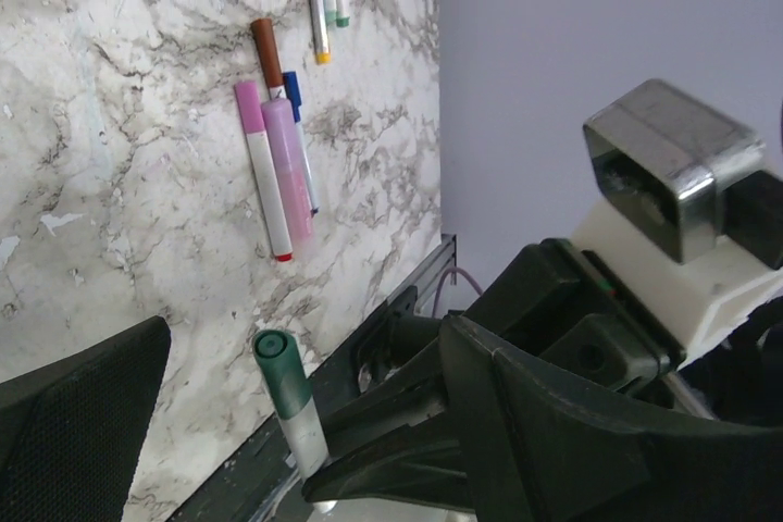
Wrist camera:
(1) To bring the camera into contact with one of the green cap at 275,347 or the blue-capped marker at 291,84, which needs less travel?
A) the green cap
B) the blue-capped marker
Solution: A
(2) Would a line sliding down from the top of the photo reach the blue-capped marker at 291,84 before the green cap at 275,347?
A) yes
B) no
Solution: A
(3) Trimming the image from the top edge downward, which of the green cap at 275,347 or the blue-capped marker at 291,84 stays visible longer?
A) the blue-capped marker
B) the green cap
Solution: B
(4) Which side edge, left or right, could the white marker at 246,87 reach only after the longer sideways trip?
A) left
B) right
Solution: B
